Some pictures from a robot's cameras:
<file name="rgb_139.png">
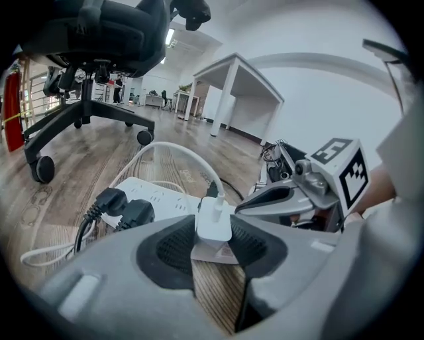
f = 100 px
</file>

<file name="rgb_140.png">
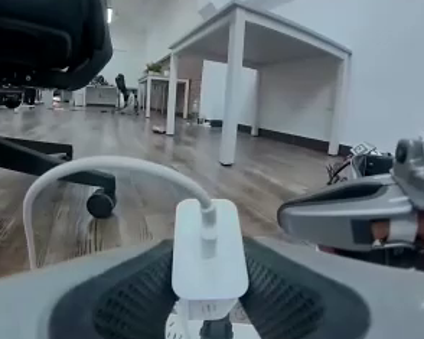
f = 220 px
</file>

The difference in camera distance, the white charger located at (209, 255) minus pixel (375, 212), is -34 mm.
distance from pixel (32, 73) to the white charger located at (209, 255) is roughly 526 mm
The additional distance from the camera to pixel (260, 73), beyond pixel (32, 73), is 1631 mm.
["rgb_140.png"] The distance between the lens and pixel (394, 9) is 884 mm.
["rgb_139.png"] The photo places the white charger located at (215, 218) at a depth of 89 mm.
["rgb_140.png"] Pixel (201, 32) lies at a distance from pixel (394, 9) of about 1224 mm.
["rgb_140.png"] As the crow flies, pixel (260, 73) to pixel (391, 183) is 2100 mm.
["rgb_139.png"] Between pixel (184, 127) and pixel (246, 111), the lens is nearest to pixel (184, 127).
